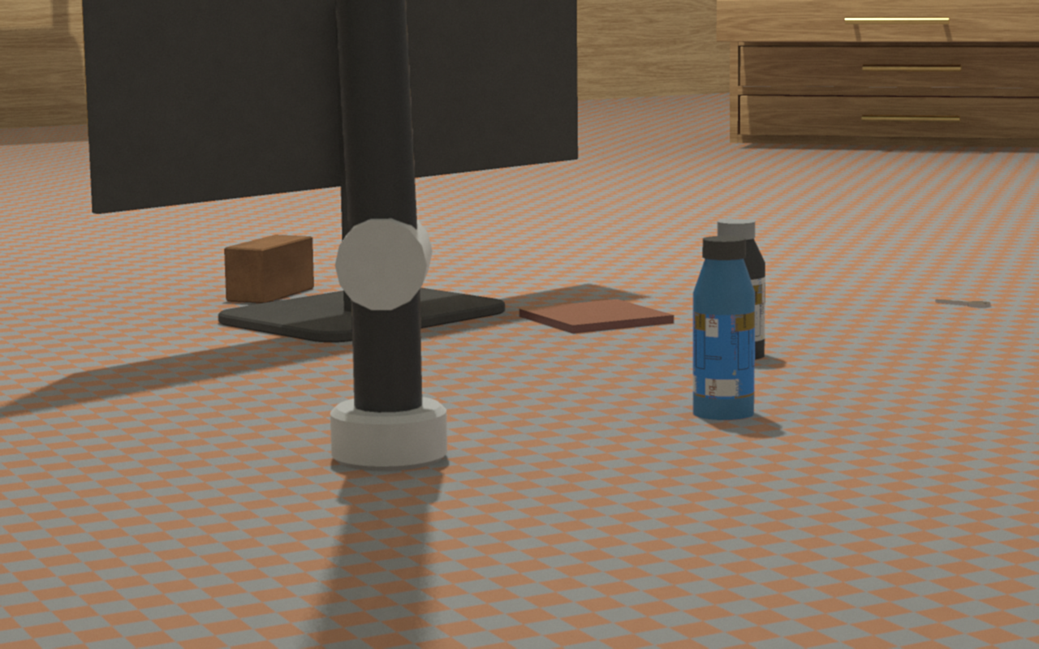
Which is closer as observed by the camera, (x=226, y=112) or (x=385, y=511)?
(x=385, y=511)

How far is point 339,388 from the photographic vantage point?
1.610 m

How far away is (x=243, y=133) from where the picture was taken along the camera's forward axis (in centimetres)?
179.9

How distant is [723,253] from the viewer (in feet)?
4.831

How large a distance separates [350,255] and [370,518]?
182 millimetres

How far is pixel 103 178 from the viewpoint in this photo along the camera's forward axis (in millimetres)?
1704

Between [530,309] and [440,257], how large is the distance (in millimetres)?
401

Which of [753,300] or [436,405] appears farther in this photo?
[753,300]

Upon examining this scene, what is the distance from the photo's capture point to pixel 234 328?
1.873 m

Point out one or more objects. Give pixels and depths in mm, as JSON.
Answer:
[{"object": "monitor", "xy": [280, 118], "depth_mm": 1826}, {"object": "block", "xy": [269, 268], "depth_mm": 2009}]

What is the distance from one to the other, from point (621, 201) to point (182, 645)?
1814 millimetres

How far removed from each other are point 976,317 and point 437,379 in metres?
0.523

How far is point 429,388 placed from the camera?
5.276 ft

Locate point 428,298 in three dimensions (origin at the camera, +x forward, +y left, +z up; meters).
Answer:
(1.959, 0.083, 0.023)

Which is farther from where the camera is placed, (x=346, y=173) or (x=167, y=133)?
(x=167, y=133)

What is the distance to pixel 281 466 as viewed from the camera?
137.0 cm

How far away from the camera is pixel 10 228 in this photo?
101.87 inches

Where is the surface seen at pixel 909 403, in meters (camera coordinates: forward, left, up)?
(1.532, -0.278, -0.056)
